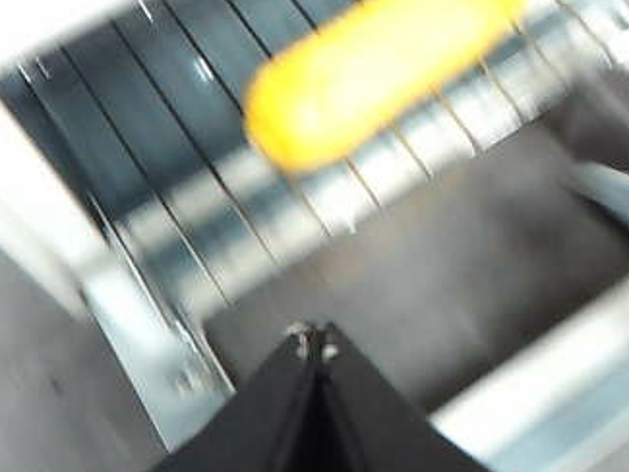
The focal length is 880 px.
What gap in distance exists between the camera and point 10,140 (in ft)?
0.816

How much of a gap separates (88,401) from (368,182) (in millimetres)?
159

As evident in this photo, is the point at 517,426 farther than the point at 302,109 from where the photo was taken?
Yes

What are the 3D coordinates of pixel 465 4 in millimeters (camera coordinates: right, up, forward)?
(58, 89, 332)

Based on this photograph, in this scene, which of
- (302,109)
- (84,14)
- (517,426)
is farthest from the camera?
(517,426)

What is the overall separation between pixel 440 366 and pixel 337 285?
59mm

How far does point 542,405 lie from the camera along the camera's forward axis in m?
0.343

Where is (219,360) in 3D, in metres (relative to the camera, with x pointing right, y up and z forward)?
(-0.042, -0.055, 0.394)

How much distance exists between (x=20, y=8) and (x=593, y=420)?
0.251 meters

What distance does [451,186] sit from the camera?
1.389ft

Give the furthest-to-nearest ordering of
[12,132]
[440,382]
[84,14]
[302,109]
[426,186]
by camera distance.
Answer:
[426,186] → [440,382] → [302,109] → [12,132] → [84,14]

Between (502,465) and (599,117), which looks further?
(599,117)

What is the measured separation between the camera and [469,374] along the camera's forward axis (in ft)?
1.282

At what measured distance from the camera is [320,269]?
412 millimetres

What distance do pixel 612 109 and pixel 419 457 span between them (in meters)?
0.379

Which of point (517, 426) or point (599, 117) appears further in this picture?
point (599, 117)

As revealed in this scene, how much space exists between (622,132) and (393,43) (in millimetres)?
161

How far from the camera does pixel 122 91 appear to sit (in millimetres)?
409

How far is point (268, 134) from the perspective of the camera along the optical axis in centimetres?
32.4

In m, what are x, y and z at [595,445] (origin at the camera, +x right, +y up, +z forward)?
(0.105, -0.079, 0.337)

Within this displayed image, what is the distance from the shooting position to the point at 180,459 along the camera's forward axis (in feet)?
0.300

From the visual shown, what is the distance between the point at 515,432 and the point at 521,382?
19 millimetres

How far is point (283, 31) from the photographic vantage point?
0.424 meters
